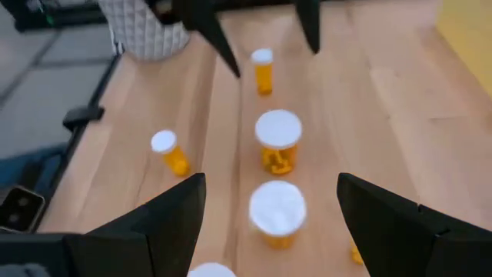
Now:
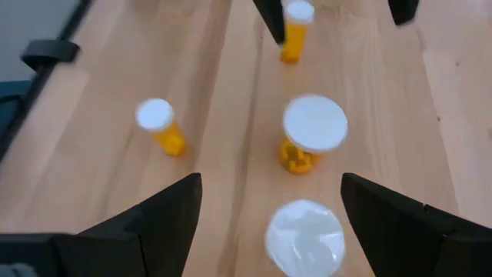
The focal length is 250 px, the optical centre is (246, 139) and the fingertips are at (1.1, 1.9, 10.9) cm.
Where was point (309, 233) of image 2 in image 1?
[278, 200]
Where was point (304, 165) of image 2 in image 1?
[283, 167]
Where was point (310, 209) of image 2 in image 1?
[277, 184]
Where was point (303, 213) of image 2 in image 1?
[273, 187]
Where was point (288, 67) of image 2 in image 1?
[264, 97]
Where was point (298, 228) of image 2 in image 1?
[269, 197]
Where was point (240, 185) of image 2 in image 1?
[235, 190]
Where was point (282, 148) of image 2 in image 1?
[265, 156]
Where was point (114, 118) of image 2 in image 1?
[134, 154]
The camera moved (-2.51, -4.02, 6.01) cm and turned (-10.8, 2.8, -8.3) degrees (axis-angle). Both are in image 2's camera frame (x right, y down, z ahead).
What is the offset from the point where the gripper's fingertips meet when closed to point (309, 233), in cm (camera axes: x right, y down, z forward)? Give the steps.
Same point in image 1: (278, 200)
Lens distortion: small
Without the rotation = (278, 200) rotated by (10.8, -2.8, 8.3) degrees = (259, 155)
Parallax in y = 155 − 233 = -78 px
Pixels from centre = 155 − 139 = 16 px
Depth = (focal length × move down − pixels from centre × move ahead) / parallax = (250 × (-4.02) − 16 × 6.01) / (-78) = (-1005 − 96.16) / (-78) = -1101.16 / (-78) = 14.1 cm
Right of the camera = (x − centre x) × depth / focal length = (309 − 246) × 14.1 / 250 = 3.6 cm
Down from the camera = (y − centre y) × depth / focal length = (233 − 139) × 14.1 / 250 = 5.3 cm
Offset = (right, down, depth) − fingertips = (3.6, 5.3, 14.1) − (1.1, 1.9, 10.9) = (2.5, 3.4, 3.2) cm
Between the fingers? no
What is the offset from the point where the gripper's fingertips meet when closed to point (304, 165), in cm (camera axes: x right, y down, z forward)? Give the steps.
Same point in image 1: (283, 167)
Lens distortion: small
Without the rotation = (283, 167) rotated by (10.8, -2.8, 8.3) degrees = (269, 124)
Parallax in y = 124 − 165 = -41 px
Pixels from centre = 124 − 139 = -15 px
Depth = (focal length × move down − pixels from centre × move ahead) / parallax = (250 × (-4.02) − (-15) × 6.01) / (-41) = (-1005 − (-90.15)) / (-41) = -914.85 / (-41) = 22.3 cm
Right of the camera = (x − centre x) × depth / focal length = (304 − 246) × 22.3 / 250 = 5.2 cm
Down from the camera = (y − centre y) × depth / focal length = (165 − 139) × 22.3 / 250 = 2.3 cm
Offset = (right, down, depth) − fingertips = (5.2, 2.3, 22.3) − (1.1, 1.9, 10.9) = (4.1, 0.4, 11.4) cm
Between the fingers? no
